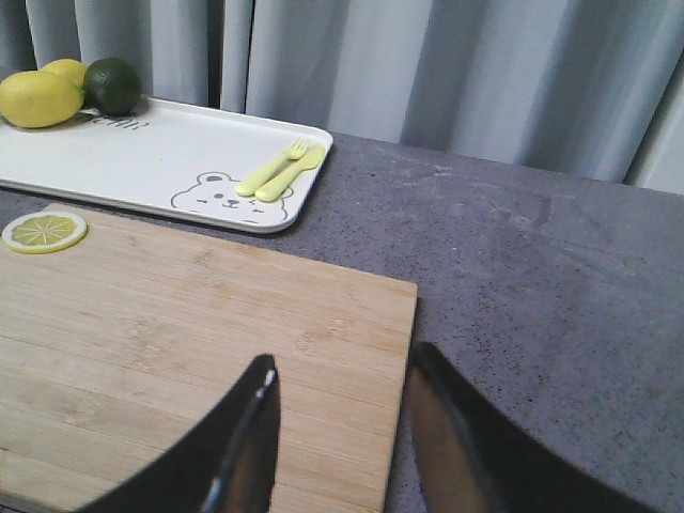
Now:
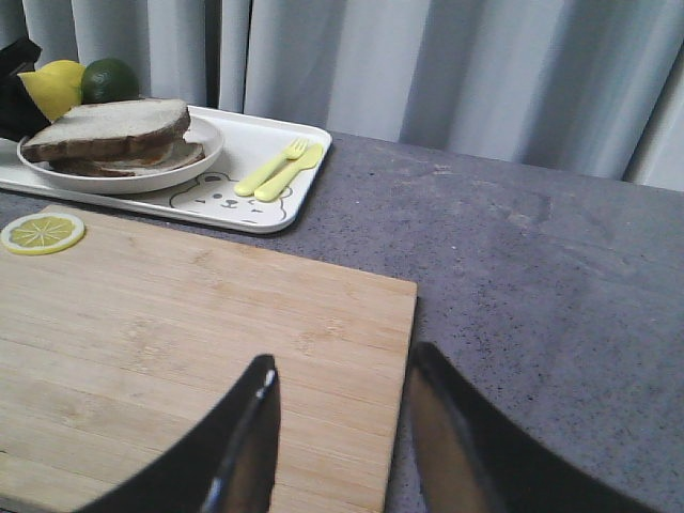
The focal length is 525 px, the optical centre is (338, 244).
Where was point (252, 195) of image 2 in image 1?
[253, 195]
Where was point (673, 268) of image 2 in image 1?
[673, 271]
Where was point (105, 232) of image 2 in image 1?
[107, 231]
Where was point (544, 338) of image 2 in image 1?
[544, 339]
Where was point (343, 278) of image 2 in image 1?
[344, 278]
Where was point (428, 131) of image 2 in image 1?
[429, 133]
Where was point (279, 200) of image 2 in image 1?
[280, 200]
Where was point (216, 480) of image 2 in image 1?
on the gripper
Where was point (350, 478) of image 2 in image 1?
[350, 477]
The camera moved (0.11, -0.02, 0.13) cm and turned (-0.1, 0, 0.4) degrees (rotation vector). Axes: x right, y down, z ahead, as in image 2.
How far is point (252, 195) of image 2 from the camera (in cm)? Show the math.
Match in image 1: (253, 195)
Lens distortion: small
Without the rotation = (253, 195) rotated by (0.1, 0, -0.4) degrees = (253, 195)
Parallax in x = 253 − 252 = 1 px, too small to triangulate
Depth ≈ 54.3 cm
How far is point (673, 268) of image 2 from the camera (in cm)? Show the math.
Match in image 1: (673, 271)
Lens distortion: small
Without the rotation = (673, 271) rotated by (0.1, 0, -0.4) degrees = (673, 268)
Parallax in x = 673 − 673 = 0 px, too small to triangulate
Depth ≈ 52.2 cm
